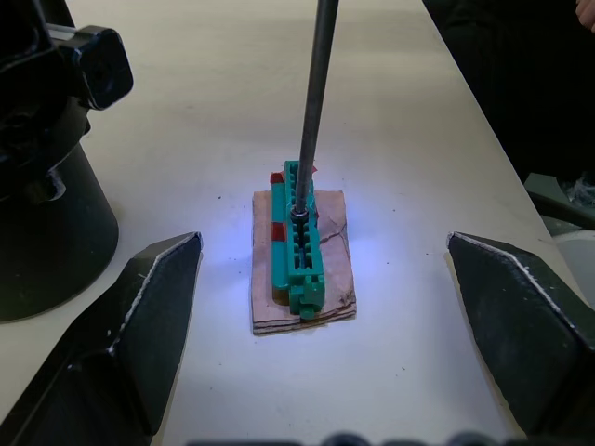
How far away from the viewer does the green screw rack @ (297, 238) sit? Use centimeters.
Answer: 9.6 centimeters.
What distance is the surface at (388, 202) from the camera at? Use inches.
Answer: It's roughly 4.8 inches from the lens.
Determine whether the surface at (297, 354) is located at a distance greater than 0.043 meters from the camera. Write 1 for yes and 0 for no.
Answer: 1
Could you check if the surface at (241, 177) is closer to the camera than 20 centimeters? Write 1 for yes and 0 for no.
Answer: 1
